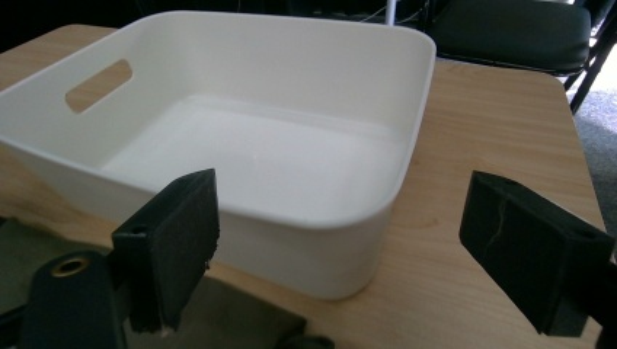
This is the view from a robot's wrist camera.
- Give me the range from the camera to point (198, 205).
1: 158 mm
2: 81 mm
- 2
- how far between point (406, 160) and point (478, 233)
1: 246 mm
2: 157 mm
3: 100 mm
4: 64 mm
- 4
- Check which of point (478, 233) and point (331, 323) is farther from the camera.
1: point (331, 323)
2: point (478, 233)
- 1
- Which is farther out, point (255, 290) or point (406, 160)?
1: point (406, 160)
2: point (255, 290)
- 2
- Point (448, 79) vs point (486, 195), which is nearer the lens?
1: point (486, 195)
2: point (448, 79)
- 1
